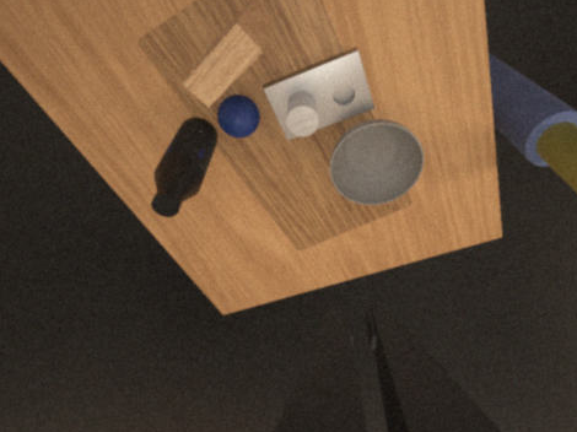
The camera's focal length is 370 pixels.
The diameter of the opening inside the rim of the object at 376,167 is 12.9 centimetres.
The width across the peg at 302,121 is 4.0 centimetres.
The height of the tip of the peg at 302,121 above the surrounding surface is 5.2 centimetres.
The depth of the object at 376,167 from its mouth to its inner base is 5.1 centimetres.
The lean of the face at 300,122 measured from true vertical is 90 degrees.
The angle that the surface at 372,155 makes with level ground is 0 degrees.
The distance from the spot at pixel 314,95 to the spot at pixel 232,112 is 11.1 centimetres.
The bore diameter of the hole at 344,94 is 2.9 centimetres.
